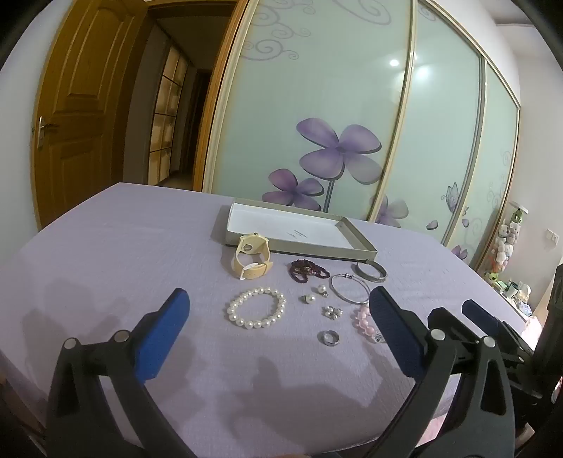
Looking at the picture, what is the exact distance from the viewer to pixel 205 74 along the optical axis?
2971mm

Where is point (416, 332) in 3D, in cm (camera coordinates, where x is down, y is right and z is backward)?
(4.0, 5.3, -6.5)

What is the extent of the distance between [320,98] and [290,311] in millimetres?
860

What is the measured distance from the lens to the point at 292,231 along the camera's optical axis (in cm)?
46.7

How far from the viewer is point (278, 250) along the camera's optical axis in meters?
0.37

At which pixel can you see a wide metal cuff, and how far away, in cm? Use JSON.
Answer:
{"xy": [369, 271], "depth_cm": 37.7}

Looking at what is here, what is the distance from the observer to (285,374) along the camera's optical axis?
0.551 feet

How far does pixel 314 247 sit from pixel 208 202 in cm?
29.9

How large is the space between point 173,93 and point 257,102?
8.723 ft

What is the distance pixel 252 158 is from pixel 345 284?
2.294 feet

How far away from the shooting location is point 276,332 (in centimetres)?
21.5

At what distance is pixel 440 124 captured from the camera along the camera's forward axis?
35.08 inches

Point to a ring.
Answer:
(330, 337)

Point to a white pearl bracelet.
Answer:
(256, 307)

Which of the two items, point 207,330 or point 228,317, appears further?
point 228,317

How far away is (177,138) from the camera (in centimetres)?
319.2

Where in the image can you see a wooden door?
[81,116]

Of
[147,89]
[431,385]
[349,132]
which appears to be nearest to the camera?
[431,385]

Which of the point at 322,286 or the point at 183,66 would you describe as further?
the point at 183,66

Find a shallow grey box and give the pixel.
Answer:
[359, 247]

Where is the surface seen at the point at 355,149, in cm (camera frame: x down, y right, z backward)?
(-36.7, 34.2, -90.2)

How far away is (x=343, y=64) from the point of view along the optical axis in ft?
2.35

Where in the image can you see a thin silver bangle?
(350, 289)
